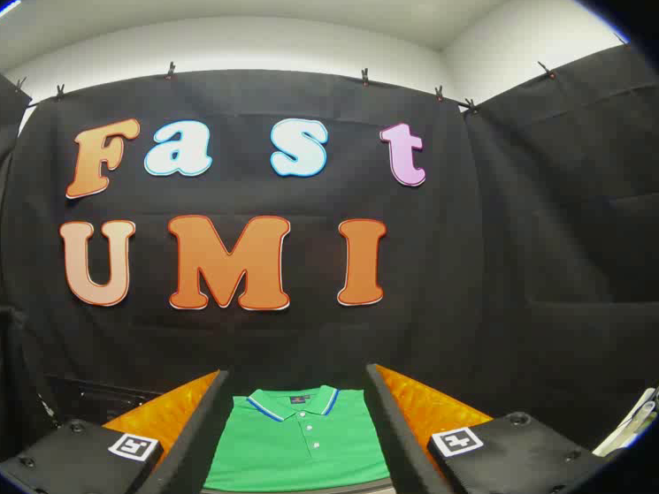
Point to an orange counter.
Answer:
(432, 408)

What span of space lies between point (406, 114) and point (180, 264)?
3.683ft

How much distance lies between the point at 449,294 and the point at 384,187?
1.781ft

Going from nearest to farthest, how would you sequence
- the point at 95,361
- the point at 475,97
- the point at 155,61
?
the point at 95,361 → the point at 155,61 → the point at 475,97

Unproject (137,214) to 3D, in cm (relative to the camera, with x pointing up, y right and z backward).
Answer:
(12.4, -61.1, -75.9)

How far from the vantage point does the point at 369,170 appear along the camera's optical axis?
998mm

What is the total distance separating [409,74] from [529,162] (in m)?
0.837

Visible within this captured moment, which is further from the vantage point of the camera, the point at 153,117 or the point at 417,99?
the point at 417,99

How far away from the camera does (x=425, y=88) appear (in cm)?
125.2

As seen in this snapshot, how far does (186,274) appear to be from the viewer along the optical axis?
796 millimetres

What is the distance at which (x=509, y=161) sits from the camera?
3.301 feet

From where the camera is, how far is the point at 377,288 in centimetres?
97.6

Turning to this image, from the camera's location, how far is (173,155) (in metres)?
0.812

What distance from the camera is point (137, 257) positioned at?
75.2cm

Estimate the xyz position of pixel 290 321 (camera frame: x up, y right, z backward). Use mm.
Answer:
(-276, -122, -889)

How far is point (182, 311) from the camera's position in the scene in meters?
0.790

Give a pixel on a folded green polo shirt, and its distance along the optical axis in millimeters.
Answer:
[298, 448], 392 millimeters

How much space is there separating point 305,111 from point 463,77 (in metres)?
1.142

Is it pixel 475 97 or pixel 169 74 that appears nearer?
pixel 169 74
